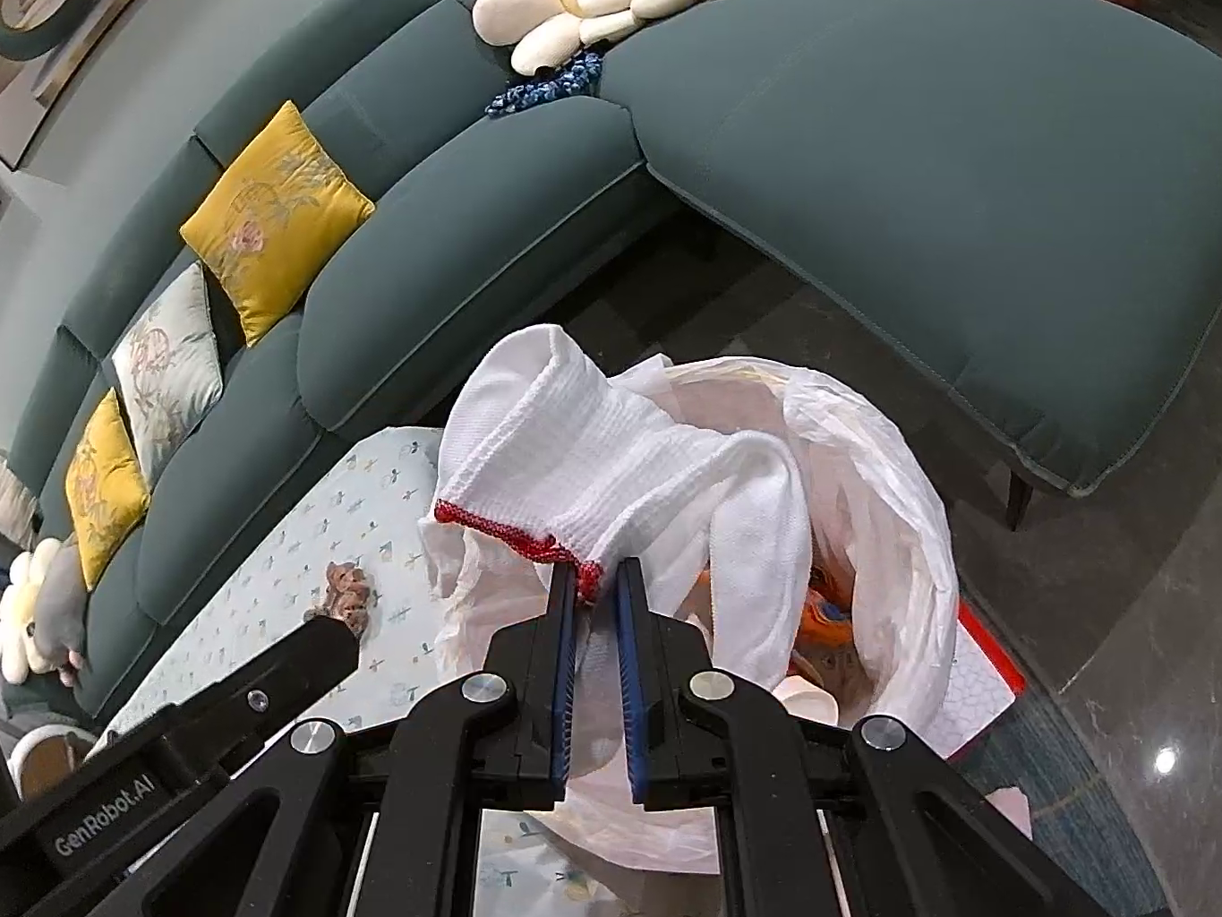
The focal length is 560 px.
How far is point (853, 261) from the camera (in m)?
0.431
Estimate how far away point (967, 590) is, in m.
0.540
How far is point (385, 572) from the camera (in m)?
0.384
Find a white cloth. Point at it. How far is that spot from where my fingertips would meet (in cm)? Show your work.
Where the fingertips would meet: pixel (602, 597), depth ~ 12.9 cm
White cloth: pixel (557, 461), depth ~ 12.8 cm
Ahead = object depth - fingertip depth = 12.8 - 12.9 = -0.1 cm
Right of the fingertips ~ -1.1 cm
Down from the fingertips ~ -3.2 cm
Straight-line distance = sqrt(ahead**2 + right**2 + down**2) = sqrt((-0.1)**2 + (-1.1)**2 + (-3.2)**2) = 3.4 cm
